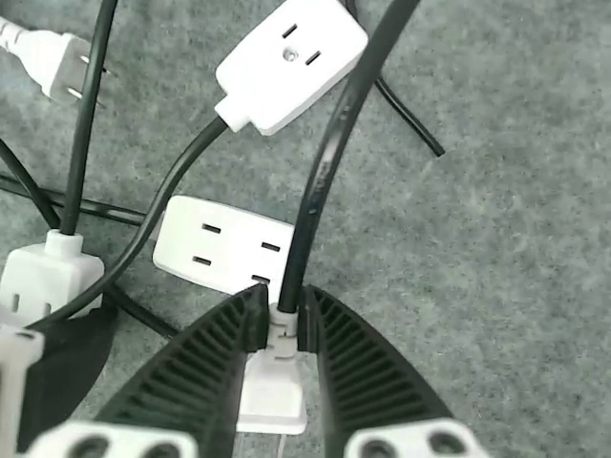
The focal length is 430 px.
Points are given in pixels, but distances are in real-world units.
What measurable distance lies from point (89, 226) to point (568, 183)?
0.627 ft

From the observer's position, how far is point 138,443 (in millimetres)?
72

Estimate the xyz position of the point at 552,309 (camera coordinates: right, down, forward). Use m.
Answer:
(0.097, 0.033, 0.177)

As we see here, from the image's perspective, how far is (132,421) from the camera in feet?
0.257

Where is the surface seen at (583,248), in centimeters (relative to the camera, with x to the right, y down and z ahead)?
(10.9, 0.8, 17.5)

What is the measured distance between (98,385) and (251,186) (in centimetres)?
10.1

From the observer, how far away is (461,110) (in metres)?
0.171

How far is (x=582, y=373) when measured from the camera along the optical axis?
179 millimetres

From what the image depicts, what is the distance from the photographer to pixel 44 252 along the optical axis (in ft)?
0.498

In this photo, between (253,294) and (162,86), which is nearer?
(253,294)

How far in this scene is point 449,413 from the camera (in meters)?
0.084

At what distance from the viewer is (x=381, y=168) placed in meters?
0.171

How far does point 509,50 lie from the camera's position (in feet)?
0.557

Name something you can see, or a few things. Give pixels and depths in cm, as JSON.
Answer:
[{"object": "two-prong plug", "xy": [272, 387], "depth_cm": 12.8}]

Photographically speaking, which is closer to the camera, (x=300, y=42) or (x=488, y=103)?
(x=300, y=42)

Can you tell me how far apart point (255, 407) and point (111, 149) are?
0.112 metres

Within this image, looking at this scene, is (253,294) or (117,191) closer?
(253,294)

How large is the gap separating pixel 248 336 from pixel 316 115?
0.094 metres
